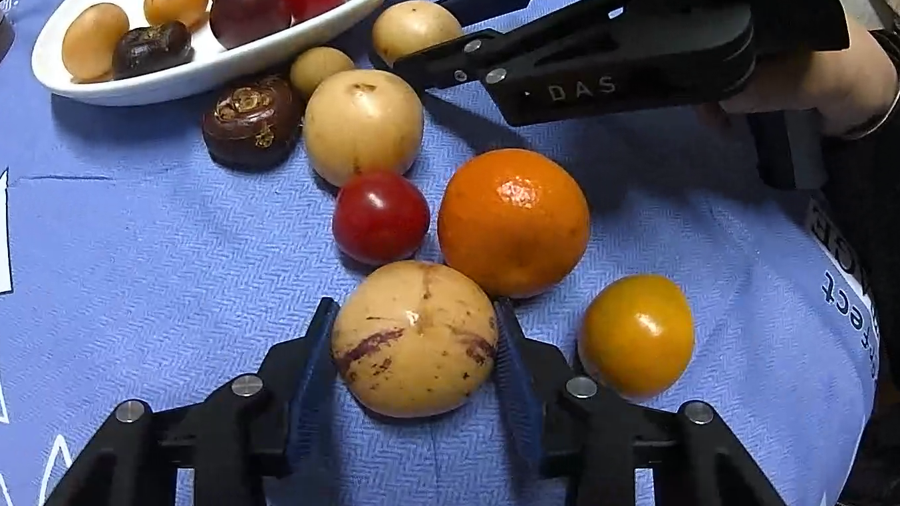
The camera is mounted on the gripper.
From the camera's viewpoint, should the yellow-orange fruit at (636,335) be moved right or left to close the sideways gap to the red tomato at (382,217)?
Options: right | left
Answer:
left
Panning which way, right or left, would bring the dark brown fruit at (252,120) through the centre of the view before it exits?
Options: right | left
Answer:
left
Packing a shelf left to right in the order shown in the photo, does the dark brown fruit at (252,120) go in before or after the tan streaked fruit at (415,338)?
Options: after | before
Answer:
before
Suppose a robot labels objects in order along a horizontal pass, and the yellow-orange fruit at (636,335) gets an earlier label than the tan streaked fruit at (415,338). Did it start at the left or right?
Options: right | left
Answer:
right
